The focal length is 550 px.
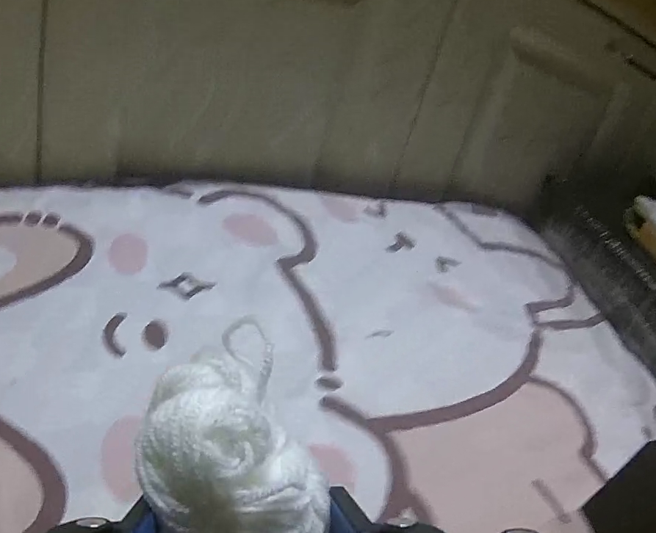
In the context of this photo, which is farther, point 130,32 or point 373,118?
point 373,118

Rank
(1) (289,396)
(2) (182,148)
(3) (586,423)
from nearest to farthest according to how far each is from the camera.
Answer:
(1) (289,396), (3) (586,423), (2) (182,148)

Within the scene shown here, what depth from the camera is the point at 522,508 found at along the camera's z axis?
29.2 centimetres

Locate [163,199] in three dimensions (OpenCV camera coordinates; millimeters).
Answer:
(-136, -59, 444)

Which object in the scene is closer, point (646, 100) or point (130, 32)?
point (130, 32)

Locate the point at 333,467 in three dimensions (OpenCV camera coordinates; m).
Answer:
(0.004, 0.106, 0.277)

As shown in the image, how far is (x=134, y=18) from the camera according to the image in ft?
1.279

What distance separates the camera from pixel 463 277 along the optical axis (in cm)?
49.2

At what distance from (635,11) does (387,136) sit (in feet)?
1.156

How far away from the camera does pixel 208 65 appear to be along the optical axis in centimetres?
43.9

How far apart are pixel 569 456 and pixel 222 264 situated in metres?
0.287

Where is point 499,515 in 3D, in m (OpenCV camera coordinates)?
(0.104, 0.138, 0.283)

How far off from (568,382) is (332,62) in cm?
34.1

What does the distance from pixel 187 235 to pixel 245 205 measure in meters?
0.072

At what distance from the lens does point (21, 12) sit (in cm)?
34.6

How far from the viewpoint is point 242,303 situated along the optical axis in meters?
0.366

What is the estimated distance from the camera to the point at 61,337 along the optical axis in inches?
11.63

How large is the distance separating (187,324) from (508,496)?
0.227 metres

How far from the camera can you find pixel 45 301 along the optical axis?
0.316 m

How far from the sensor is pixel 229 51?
0.439 metres

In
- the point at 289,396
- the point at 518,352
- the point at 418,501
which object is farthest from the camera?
the point at 518,352

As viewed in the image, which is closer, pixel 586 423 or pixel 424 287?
pixel 586 423

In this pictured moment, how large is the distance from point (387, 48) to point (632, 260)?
32.3 cm
